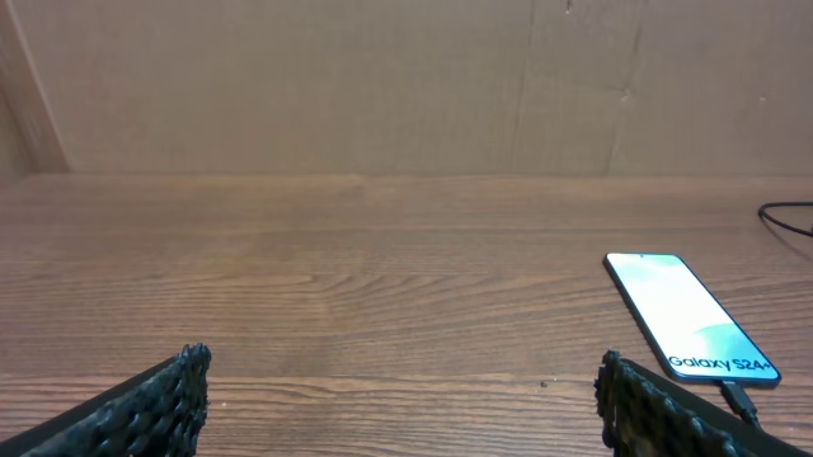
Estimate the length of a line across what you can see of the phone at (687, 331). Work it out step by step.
Physical span ~ 15.1 cm
Opposite edges: (620, 253), (730, 380)
Span in pixels = sqrt((730 - 620)**2 + (380 - 253)**2) = 168 px
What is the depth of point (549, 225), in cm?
48.7
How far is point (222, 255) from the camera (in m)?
0.432
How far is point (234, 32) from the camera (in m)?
0.526
